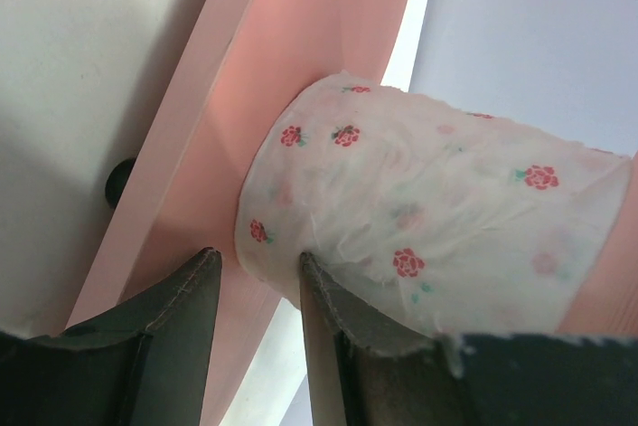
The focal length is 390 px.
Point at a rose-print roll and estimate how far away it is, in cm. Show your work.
Pixel: (450, 208)
Edge pixels: (250, 168), (590, 266)
Size in the image = √((590 - 250)² + (266 - 168)²) = 354 px
True size ≈ 11.2 cm
Depth = focal length × true size / size in the image = 390 × 11.2 / 354 = 12.3 cm
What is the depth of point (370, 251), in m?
0.13
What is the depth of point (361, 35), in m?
0.20
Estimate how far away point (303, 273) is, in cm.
12.7
